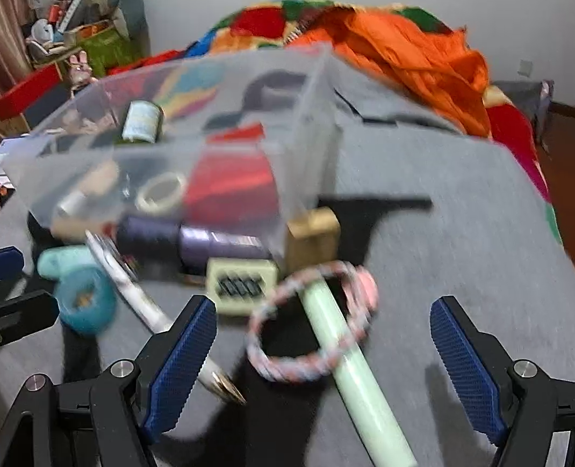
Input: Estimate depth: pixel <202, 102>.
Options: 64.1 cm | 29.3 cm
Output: 29.3 cm
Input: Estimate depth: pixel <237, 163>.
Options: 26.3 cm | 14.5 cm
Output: 14.5 cm
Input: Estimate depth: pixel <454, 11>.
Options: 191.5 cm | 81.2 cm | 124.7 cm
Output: 124.7 cm
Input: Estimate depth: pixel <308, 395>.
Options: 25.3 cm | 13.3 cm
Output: 13.3 cm
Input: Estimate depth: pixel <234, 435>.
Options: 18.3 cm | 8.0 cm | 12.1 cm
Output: 12.1 cm
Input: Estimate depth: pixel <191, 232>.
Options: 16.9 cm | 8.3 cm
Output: 16.9 cm
